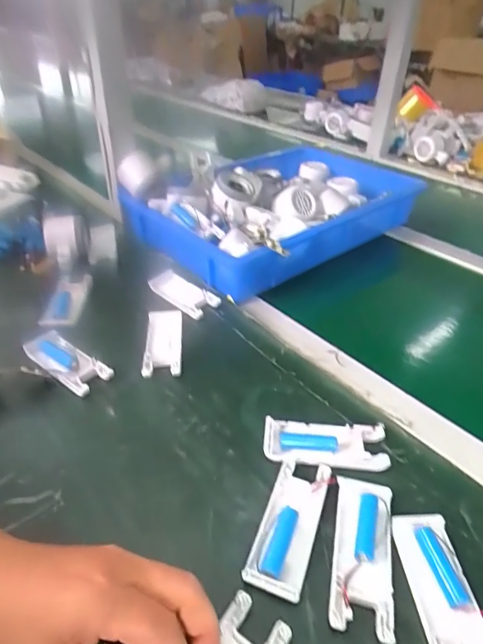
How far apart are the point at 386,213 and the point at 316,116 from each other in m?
0.83

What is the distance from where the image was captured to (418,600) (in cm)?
28.0

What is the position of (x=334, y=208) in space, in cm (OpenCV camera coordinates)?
(14.7, -18.0, 67.5)

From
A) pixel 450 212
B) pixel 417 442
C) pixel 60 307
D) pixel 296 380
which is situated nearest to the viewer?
pixel 417 442

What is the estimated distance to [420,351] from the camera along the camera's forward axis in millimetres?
1021

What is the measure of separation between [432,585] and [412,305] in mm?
705

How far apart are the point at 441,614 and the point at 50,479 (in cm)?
30.1

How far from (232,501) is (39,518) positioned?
0.15 m

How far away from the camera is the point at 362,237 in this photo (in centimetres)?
66.6

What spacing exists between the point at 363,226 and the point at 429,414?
323mm

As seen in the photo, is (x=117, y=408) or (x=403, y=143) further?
(x=403, y=143)

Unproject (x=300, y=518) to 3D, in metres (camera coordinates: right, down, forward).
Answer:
(0.045, 0.149, 0.324)

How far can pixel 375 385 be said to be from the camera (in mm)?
437

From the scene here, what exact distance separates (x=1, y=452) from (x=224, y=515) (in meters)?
0.20

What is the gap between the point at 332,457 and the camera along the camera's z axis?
372mm

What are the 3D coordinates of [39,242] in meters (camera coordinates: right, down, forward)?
(-0.293, -0.115, 0.617)

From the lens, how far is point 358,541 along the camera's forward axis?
1.023ft

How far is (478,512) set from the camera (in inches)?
13.35

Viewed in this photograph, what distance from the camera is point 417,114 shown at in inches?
45.87

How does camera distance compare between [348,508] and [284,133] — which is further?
[284,133]

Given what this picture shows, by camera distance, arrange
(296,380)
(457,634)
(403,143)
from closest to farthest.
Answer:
(457,634) → (296,380) → (403,143)

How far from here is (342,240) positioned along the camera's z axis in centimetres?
62.1

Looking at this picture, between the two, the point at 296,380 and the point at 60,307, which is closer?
the point at 296,380
